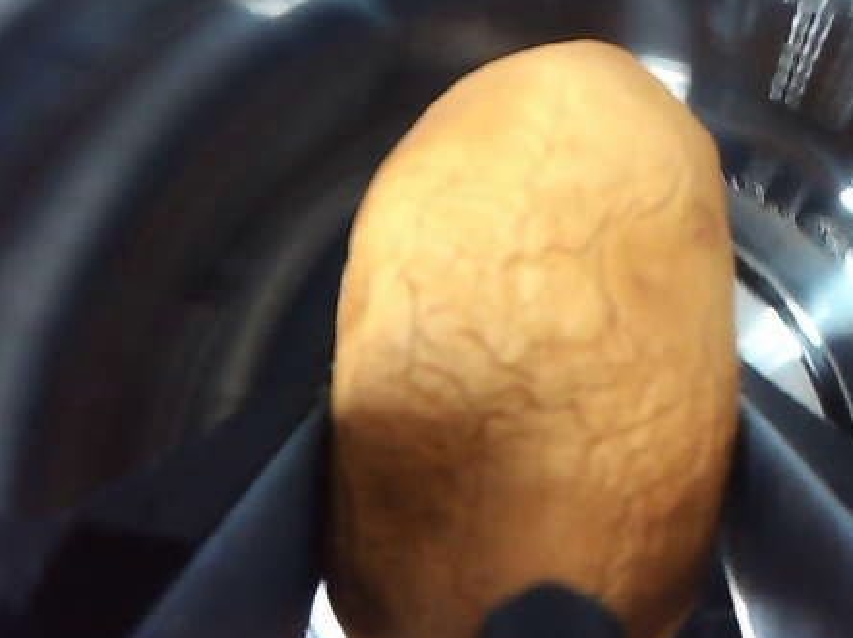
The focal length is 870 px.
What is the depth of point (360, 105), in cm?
19.0
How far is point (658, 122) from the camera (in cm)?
10.4
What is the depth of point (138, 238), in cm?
17.6
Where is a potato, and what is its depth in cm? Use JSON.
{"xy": [534, 391], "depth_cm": 8.6}
